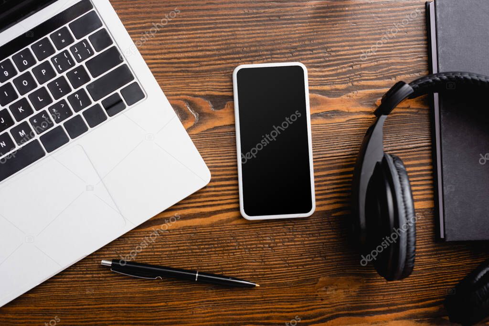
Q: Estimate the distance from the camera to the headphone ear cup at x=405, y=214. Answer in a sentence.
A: The z-distance from the camera to the headphone ear cup at x=405, y=214 is 36.5 cm.
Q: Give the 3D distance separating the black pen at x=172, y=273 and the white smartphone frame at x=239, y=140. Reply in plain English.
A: Straight-line distance, the black pen at x=172, y=273 to the white smartphone frame at x=239, y=140: 13.7 cm.
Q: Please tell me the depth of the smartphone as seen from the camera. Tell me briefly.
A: The smartphone sits 40.9 cm from the camera.
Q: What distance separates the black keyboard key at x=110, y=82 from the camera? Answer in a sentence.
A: The scene depth at the black keyboard key at x=110, y=82 is 38.9 cm.
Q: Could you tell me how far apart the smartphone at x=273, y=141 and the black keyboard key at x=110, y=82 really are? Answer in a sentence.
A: distance from the smartphone at x=273, y=141 to the black keyboard key at x=110, y=82 is roughly 15.4 cm
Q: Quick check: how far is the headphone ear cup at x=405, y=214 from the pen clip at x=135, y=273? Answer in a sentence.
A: A string stretched from the headphone ear cup at x=405, y=214 to the pen clip at x=135, y=273 would measure 24.2 cm.
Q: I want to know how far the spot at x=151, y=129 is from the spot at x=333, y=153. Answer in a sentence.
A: The spot at x=151, y=129 and the spot at x=333, y=153 sit about 17.0 cm from each other.
